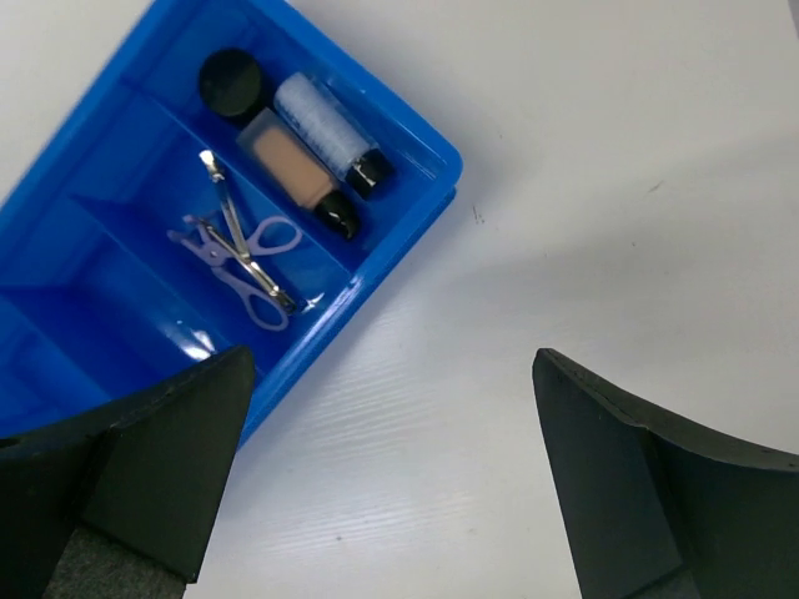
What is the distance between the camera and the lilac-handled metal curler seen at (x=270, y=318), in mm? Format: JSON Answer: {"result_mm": 352}
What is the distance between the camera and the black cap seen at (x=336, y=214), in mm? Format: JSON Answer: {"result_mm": 321}
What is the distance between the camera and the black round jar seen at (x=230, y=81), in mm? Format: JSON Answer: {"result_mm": 319}
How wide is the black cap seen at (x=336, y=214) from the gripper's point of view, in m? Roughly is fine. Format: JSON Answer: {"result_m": 0.03}
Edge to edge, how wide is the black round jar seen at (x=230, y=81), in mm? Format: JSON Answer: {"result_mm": 44}
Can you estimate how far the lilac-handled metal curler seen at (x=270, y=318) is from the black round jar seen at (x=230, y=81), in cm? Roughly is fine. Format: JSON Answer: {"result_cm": 16}
